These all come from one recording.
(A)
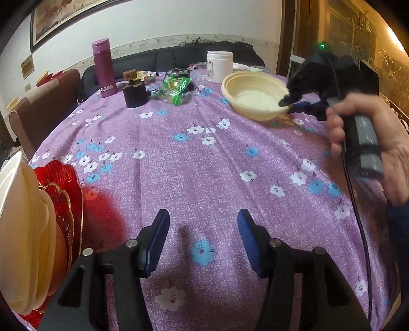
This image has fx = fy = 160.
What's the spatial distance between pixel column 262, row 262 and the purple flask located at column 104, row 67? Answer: 61.0 centimetres
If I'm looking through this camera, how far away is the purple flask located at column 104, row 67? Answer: 35.8 centimetres
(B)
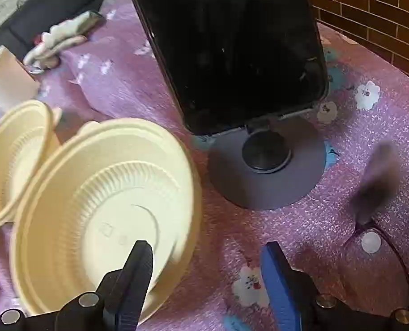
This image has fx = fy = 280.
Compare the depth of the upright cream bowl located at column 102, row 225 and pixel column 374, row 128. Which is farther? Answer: the upright cream bowl located at column 102, row 225
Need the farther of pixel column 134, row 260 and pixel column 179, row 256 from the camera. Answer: pixel column 179, row 256
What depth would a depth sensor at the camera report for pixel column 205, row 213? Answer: 17.8 centimetres
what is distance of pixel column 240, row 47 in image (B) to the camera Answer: 11.3 centimetres
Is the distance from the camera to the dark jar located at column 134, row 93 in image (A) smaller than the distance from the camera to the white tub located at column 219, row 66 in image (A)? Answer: yes
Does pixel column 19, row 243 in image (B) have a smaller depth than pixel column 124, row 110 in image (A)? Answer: yes
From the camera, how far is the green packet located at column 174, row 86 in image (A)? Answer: 32.4 centimetres
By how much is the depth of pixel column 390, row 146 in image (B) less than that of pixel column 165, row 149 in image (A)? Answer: 7.6 centimetres
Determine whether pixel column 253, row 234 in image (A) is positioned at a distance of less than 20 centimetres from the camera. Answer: yes
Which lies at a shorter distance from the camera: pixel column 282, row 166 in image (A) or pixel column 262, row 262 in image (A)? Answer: pixel column 262, row 262 in image (A)
